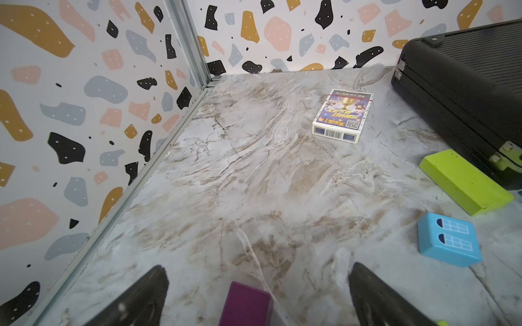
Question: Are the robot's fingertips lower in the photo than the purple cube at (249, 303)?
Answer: No.

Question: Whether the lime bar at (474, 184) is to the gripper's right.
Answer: Yes.

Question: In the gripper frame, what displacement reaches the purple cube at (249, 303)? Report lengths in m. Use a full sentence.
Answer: The hand-frame displacement from the fingertips to the purple cube at (249, 303) is 0.006 m left, 0.043 m down and 0.010 m forward.

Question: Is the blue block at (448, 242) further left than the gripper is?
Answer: No.

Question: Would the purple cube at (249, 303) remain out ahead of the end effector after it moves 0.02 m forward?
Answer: No.

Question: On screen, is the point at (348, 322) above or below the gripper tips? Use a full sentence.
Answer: The point at (348, 322) appears below the gripper tips in the picture.

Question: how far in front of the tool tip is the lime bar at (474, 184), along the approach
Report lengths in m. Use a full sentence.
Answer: The forward offset of the lime bar at (474, 184) from the gripper's fingertips along the approach axis is 0.079 m.

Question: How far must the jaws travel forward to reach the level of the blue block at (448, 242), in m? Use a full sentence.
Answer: The axial distance from the jaws to the blue block at (448, 242) is 0.036 m.

